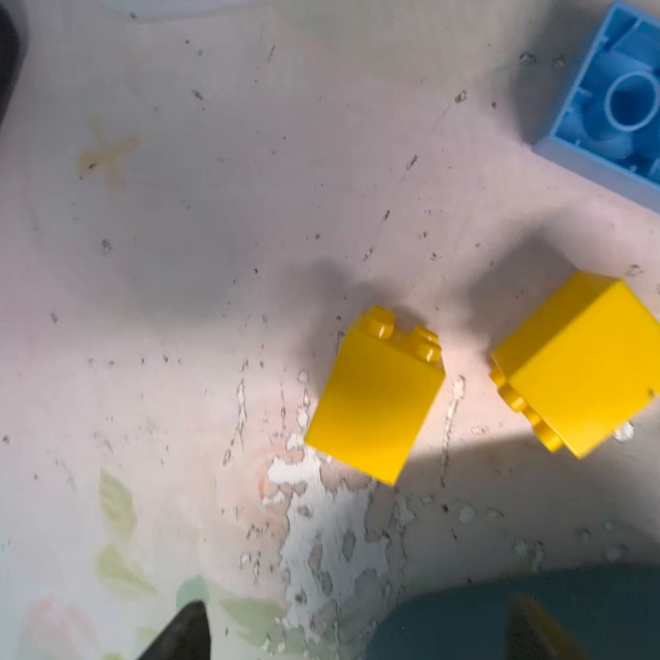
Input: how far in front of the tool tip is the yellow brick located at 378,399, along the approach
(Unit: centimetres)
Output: Around 5.2 cm forward.
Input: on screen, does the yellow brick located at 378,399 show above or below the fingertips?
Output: The yellow brick located at 378,399 appears above the fingertips in the photo.
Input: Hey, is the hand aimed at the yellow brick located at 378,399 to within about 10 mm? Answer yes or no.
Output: no
